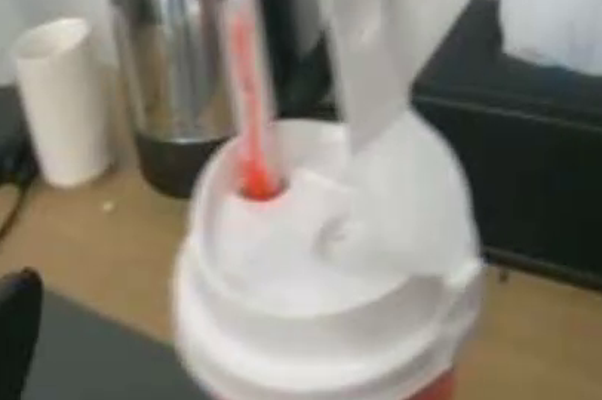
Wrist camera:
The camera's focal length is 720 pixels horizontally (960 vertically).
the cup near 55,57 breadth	68 mm
